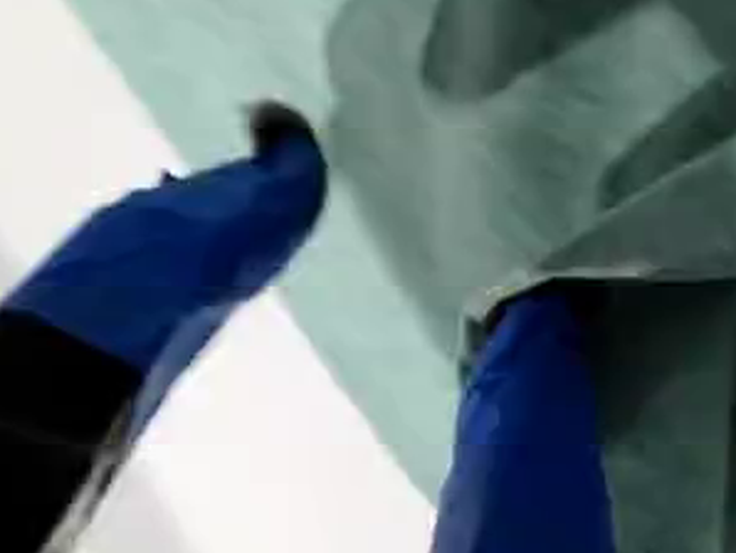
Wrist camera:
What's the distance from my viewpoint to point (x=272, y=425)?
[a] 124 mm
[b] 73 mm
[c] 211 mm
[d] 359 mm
[c]
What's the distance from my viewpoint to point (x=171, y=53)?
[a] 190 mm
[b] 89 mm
[a]
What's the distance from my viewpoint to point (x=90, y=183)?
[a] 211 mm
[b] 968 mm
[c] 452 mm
[a]
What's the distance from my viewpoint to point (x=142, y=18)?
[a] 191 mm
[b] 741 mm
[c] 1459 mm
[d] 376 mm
[a]
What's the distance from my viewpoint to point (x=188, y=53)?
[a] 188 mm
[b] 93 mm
[a]
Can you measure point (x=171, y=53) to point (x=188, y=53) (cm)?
0.3 cm
